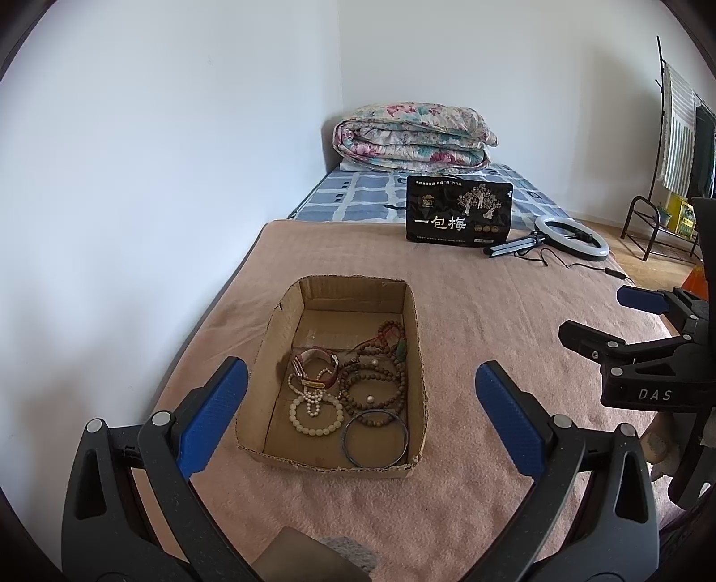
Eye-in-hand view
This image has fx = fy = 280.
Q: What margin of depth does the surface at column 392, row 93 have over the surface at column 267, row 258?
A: roughly 30.2 inches
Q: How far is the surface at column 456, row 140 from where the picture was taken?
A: roughly 41.3 inches
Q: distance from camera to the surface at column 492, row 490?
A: roughly 7.9 inches
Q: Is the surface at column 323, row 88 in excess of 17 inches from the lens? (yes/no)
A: yes
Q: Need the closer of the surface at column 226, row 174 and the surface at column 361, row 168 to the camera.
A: the surface at column 226, row 174
